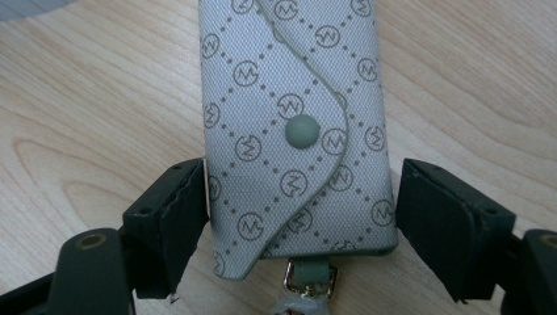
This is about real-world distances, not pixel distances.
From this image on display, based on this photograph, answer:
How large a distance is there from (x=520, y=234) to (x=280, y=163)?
3.90 inches

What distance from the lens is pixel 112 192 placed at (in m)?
0.115

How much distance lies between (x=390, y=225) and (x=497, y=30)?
9.6 centimetres

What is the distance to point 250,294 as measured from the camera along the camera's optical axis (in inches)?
4.32

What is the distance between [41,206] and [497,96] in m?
0.188

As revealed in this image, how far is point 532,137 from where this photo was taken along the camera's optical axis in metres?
0.109

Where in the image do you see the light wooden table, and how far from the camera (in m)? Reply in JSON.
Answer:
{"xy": [86, 112], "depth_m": 0.119}

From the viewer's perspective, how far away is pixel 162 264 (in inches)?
2.54

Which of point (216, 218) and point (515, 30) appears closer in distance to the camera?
point (216, 218)

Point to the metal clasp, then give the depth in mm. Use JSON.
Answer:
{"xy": [309, 289], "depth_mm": 98}

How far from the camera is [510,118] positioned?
0.110m

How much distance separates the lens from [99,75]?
12.0 centimetres

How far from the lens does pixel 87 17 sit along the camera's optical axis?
12.2 centimetres

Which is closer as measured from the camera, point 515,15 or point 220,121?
point 220,121

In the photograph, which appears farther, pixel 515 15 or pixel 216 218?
pixel 515 15

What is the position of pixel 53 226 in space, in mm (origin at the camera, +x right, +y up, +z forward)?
(-92, -28, 115)

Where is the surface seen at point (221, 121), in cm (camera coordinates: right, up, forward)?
(-1.5, 1.0, 7.8)

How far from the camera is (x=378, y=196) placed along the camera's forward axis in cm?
7.9

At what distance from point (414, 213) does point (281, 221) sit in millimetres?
39
